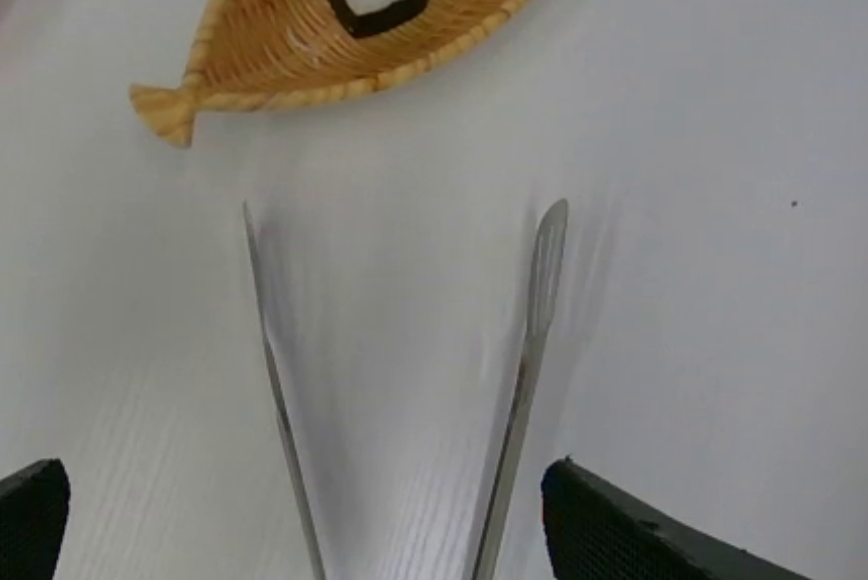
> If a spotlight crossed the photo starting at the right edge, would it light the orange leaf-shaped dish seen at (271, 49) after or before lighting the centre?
after
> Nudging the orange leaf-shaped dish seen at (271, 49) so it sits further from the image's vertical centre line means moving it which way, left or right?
left
